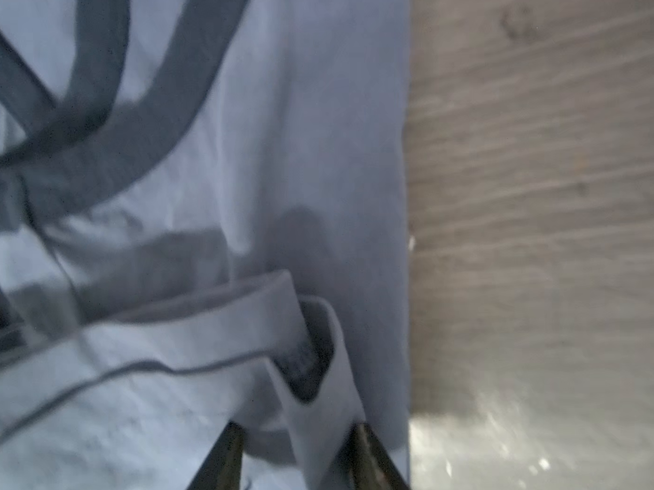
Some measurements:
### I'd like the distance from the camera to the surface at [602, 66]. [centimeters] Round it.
8 cm

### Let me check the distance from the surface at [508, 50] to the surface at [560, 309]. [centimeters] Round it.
6 cm

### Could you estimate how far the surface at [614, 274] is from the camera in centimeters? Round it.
8 cm

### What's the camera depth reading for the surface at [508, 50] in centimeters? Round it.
8 cm

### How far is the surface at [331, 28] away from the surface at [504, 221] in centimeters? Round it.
7 cm

